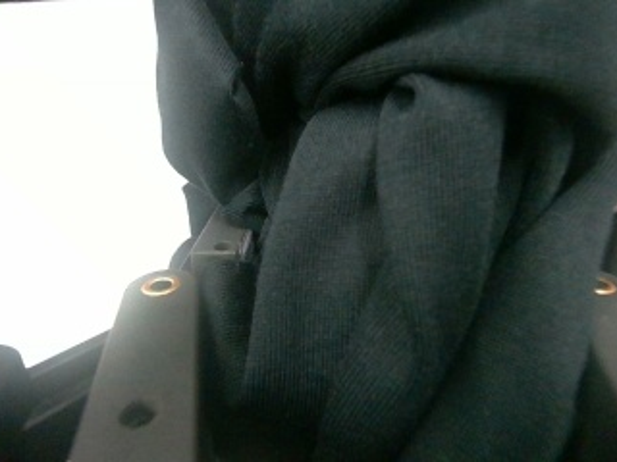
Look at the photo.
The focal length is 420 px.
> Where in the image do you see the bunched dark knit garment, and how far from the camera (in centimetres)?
column 423, row 239, 6.1 cm
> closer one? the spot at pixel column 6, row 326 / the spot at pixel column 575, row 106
the spot at pixel column 575, row 106
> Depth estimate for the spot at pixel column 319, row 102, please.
7.5 cm
